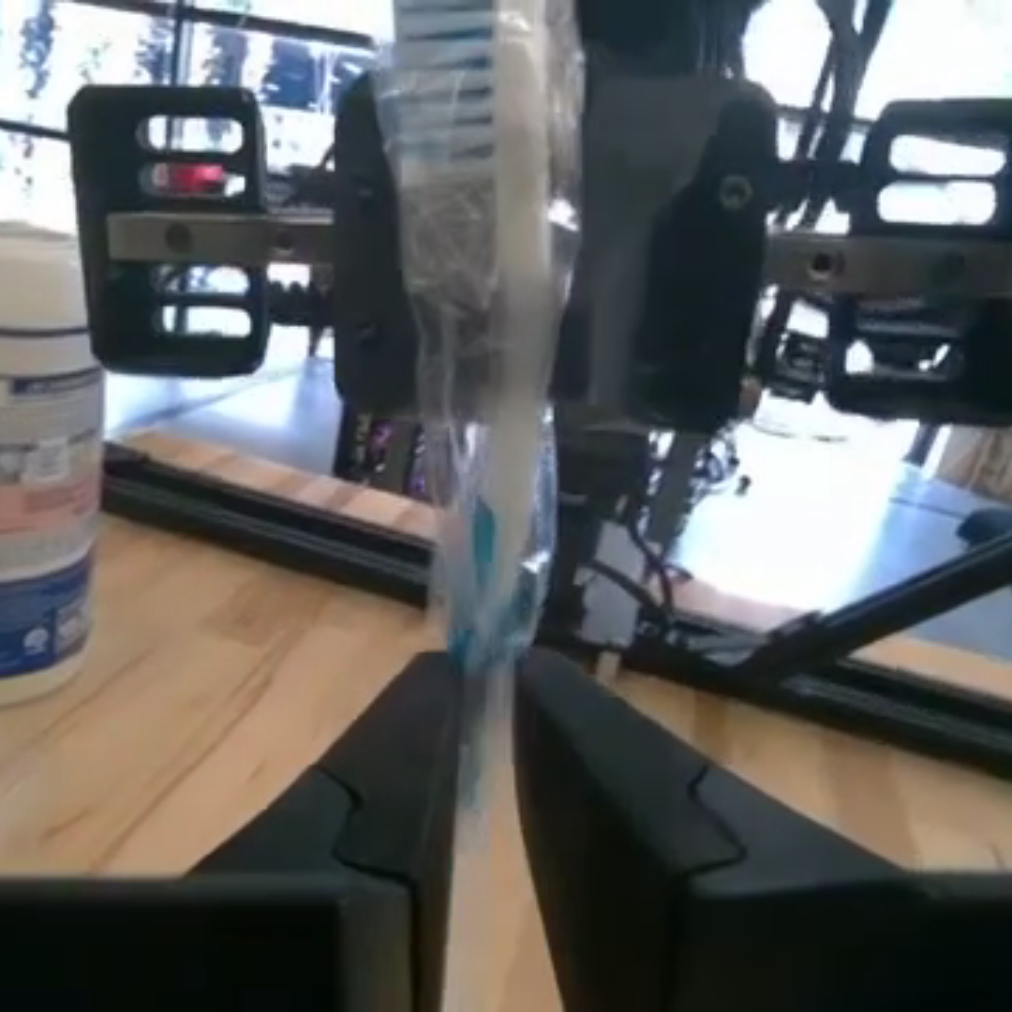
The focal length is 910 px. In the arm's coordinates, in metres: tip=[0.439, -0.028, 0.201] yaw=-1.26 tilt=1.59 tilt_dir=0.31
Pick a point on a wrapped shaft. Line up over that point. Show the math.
Wrapped shaft: pixel (473, 423)
Spot straight below the gripper: (491, 673)
Gap right in the picture ≈ -0.009 m
Gap up in the picture ≈ 0.003 m
Picture right, in the arm's axes = (cos(yaw), sin(yaw)) = (cos(-1.26), sin(-1.26)) = (0.306, -0.952)
Picture up, in the arm's axes = (-sin(yaw), cos(yaw)) = (0.952, 0.306)
Move = gap right * picture right + gap up * picture up = -0.009 * (0.306, -0.952) + 0.003 * (0.952, 0.306) = (0.000, 0.009) m
Goal = tip + move = (0.439, -0.028) + (0.000, 0.009) = (0.439, -0.019) m
Distance to move = sqrt(0.000^2 + 0.009^2) = 0.009 m
Lined up before the move (within 0.02 m)? 0.009 < 0.02, so yes
